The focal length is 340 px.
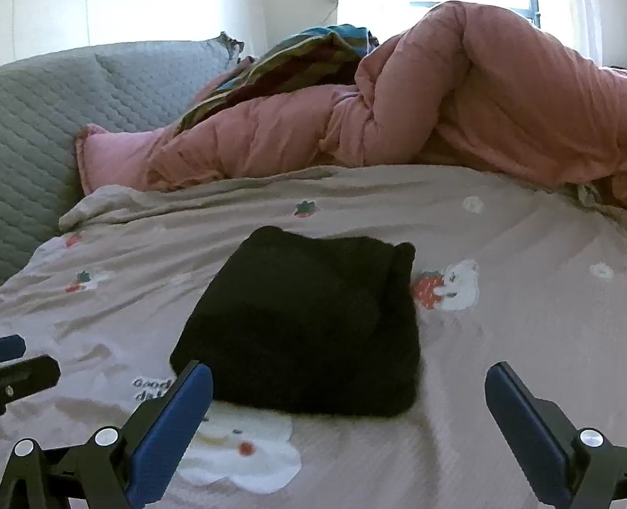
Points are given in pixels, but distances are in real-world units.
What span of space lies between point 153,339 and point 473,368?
0.342m

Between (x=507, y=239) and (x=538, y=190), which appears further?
(x=538, y=190)

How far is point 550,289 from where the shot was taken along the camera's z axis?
1.034ft

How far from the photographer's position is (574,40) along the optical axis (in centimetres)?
182.1

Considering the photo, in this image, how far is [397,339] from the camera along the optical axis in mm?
257

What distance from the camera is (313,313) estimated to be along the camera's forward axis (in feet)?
0.901

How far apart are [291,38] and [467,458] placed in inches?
34.05

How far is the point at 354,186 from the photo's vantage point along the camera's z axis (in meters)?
0.628

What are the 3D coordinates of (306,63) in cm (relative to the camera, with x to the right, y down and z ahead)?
(-2.5, -43.8, 69.2)

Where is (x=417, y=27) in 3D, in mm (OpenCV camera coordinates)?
(167, -399, 475)

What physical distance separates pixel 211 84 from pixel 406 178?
0.634 metres

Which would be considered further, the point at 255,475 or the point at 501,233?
the point at 501,233

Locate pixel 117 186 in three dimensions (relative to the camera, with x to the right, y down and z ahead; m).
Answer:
(-0.523, -0.185, 0.785)

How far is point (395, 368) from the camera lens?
23.6 centimetres

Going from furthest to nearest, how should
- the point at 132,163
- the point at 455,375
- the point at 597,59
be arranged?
the point at 597,59, the point at 132,163, the point at 455,375

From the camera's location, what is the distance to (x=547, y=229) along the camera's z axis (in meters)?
0.414

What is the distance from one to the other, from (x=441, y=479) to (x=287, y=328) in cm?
16.2

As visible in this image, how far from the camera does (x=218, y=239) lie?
55.7 centimetres

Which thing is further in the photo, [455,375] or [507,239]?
[507,239]

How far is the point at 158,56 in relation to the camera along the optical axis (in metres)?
1.199

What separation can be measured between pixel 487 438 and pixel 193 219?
2.026 ft

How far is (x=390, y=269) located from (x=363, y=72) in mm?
512

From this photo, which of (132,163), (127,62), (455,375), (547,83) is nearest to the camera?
(455,375)
